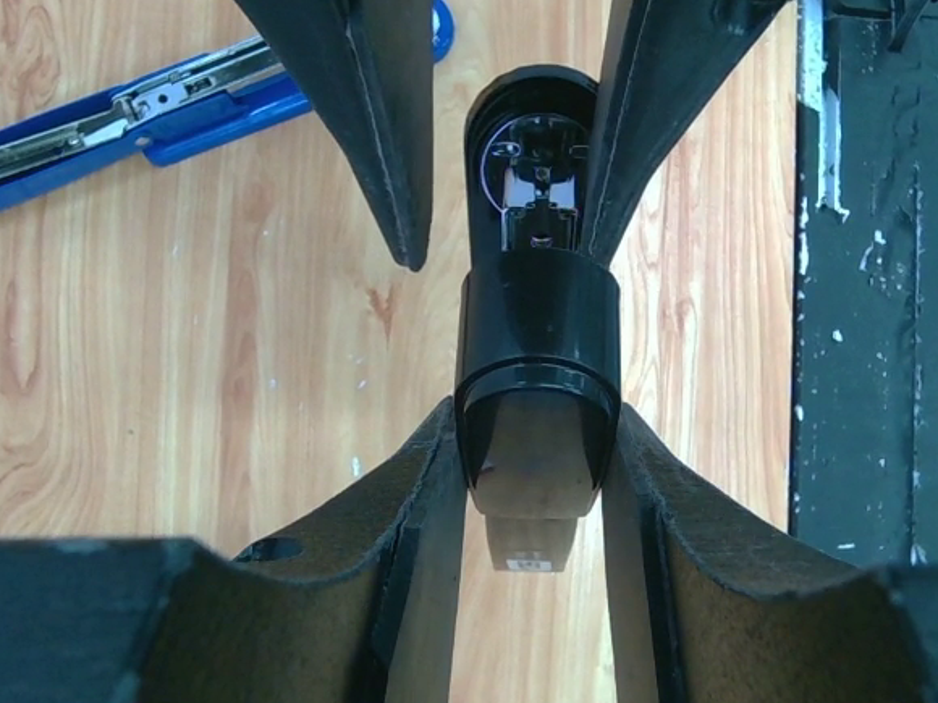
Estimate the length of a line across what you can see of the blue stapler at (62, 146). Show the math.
Physical span ~ 2.9 cm
Edge pixels: (49, 110), (74, 180)
Apparent span = sqrt((74 - 49)**2 + (180 - 110)**2) = 74 px
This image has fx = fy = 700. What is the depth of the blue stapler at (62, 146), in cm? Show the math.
Distance from the camera = focal length * physical span / apparent span = 700 * 2.9 / 74 = 27.4 cm
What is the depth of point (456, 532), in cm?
8.0
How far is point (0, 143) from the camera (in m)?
0.285
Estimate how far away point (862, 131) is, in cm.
35.9
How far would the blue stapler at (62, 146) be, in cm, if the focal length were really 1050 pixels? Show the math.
Distance from the camera = focal length * physical span / apparent span = 1050 * 2.9 / 74 = 41.1 cm
